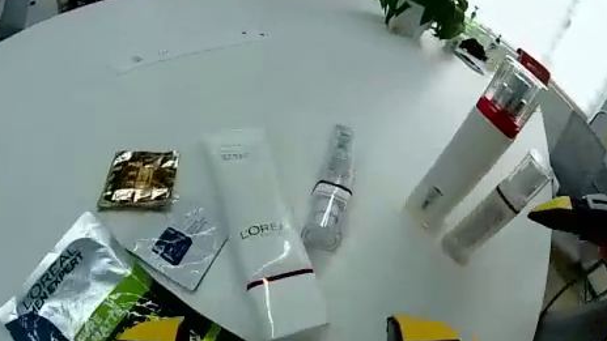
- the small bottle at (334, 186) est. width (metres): 0.028
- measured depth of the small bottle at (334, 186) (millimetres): 208
